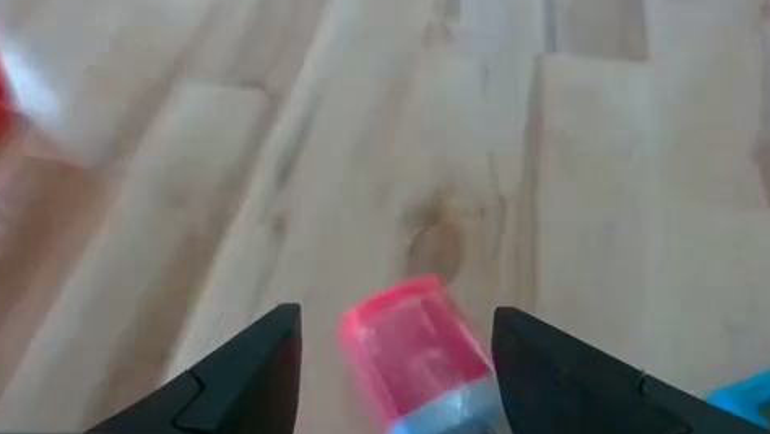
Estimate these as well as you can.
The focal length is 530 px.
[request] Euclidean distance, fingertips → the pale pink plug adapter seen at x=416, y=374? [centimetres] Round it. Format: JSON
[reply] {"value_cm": 1}
